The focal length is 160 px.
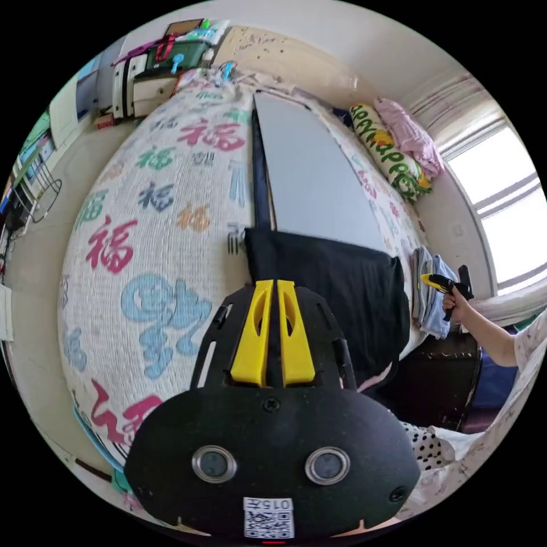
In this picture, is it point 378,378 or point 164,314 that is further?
point 378,378

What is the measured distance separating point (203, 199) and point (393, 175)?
4.335ft

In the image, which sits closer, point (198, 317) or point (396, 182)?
point (198, 317)

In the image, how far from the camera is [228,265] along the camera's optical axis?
271 millimetres

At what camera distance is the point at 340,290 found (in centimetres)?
33.8

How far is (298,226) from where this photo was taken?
358 mm

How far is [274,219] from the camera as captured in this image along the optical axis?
0.34m

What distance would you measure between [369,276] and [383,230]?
35.4 centimetres

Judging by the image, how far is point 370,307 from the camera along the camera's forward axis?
1.214 feet

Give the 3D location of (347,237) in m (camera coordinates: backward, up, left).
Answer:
(-0.427, 0.119, -0.208)

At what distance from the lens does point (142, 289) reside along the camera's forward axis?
200mm

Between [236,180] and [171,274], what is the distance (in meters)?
0.26

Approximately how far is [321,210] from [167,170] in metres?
0.40

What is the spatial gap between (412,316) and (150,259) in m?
0.92

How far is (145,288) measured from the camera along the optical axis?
204mm

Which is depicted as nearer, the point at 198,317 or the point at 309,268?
the point at 198,317

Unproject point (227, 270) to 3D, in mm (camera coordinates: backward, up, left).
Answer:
(-268, 14, 83)

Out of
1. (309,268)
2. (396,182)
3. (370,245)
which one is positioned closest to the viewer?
(309,268)

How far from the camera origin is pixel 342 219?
439 mm

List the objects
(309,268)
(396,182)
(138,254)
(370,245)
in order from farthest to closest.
(396,182) → (370,245) → (309,268) → (138,254)

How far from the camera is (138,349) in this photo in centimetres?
17.3

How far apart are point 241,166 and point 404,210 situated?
1256mm

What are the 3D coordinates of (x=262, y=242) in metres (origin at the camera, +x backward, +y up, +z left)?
(-0.283, 0.066, 0.024)
